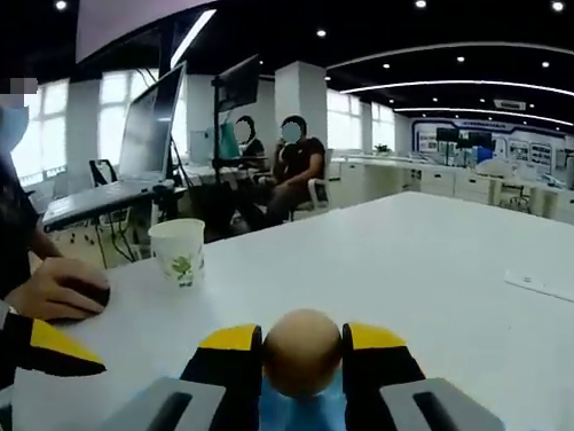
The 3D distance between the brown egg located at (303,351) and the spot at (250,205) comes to 1.95 m.
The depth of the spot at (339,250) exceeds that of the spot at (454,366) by 0.26 m.
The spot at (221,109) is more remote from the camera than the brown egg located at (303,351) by 1.53 m.
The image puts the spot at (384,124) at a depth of 5.33 m.
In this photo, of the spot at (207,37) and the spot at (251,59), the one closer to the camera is the spot at (251,59).
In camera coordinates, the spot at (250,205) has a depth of 2.01 m.
